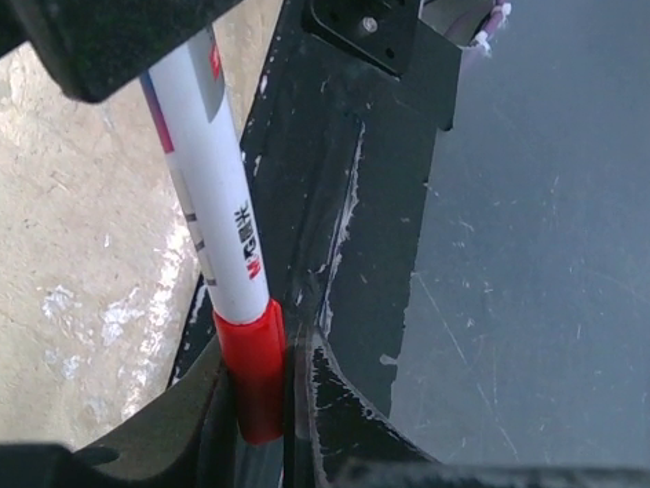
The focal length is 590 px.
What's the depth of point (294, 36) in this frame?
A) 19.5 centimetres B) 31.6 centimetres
B
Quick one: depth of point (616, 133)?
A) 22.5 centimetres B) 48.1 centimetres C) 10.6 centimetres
B
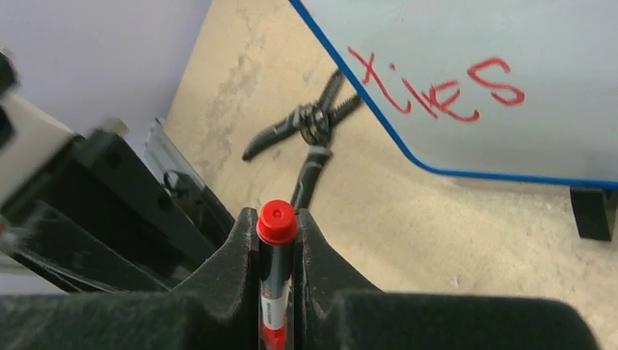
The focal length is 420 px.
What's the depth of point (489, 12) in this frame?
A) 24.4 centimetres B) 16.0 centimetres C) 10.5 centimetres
B
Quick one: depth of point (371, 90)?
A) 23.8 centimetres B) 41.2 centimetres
A
